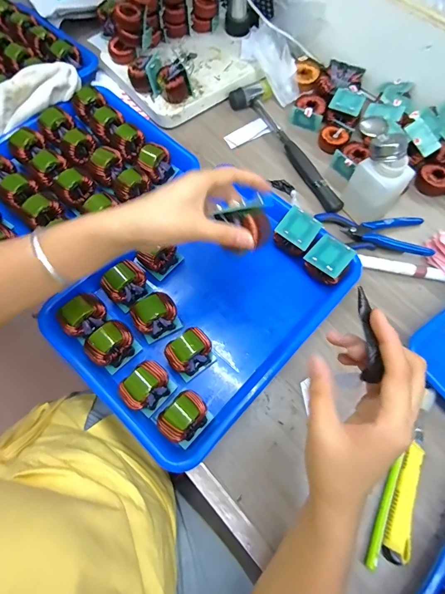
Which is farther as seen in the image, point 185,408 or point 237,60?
point 237,60

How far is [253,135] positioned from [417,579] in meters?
0.582

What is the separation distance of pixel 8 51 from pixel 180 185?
1.623ft

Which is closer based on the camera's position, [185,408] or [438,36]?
[185,408]

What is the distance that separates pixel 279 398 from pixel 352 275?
0.172m

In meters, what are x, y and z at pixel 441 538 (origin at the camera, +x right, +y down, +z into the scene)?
(0.212, 0.235, 0.323)

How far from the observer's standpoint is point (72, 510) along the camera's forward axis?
252 millimetres

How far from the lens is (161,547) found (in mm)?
351

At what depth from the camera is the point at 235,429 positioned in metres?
0.372

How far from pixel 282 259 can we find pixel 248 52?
0.388 m

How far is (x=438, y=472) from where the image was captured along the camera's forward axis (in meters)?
0.359

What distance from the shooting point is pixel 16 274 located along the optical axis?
288mm

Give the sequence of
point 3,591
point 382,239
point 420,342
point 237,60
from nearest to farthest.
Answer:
point 3,591 < point 420,342 < point 382,239 < point 237,60

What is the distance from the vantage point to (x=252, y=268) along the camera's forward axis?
446 mm

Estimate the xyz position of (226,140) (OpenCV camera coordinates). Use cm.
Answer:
(0.7, -24.9, 52.9)

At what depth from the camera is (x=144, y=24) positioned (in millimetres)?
514

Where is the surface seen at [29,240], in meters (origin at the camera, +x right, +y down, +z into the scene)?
(-0.167, -0.049, 0.289)

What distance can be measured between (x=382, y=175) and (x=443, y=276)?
0.154 meters

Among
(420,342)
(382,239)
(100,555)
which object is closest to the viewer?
(100,555)

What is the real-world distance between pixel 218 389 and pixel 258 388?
49mm

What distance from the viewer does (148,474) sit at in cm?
42.3

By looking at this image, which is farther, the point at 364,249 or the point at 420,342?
the point at 364,249

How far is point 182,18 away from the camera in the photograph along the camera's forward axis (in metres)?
0.560
